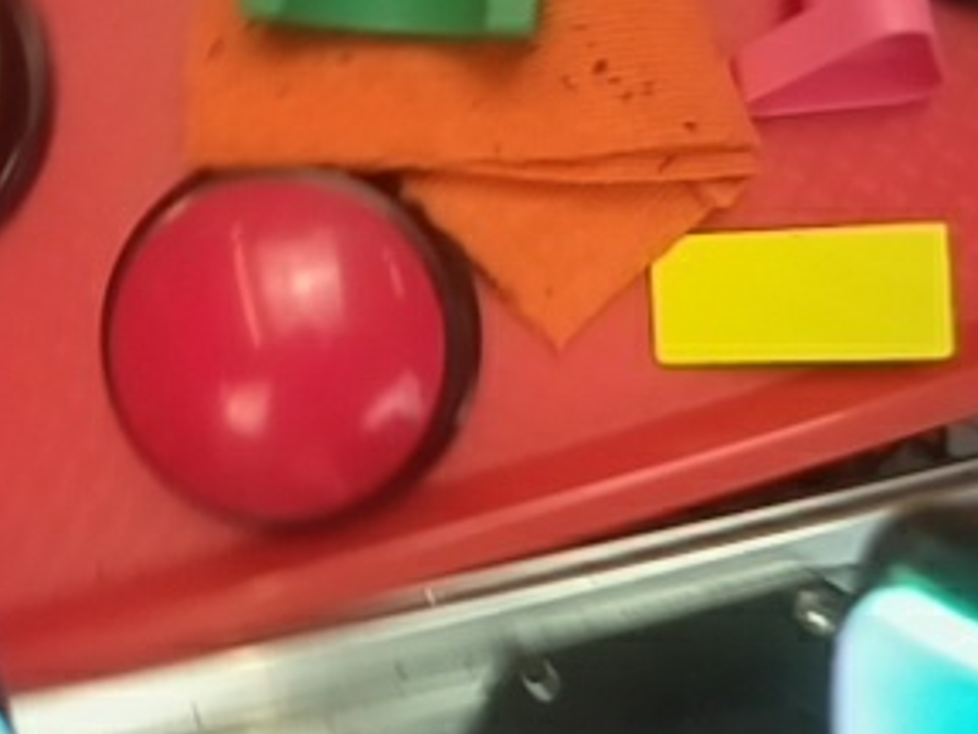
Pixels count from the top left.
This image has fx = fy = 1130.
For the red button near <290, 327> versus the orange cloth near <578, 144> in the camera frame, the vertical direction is down.
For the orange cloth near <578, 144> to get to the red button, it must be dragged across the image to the left.
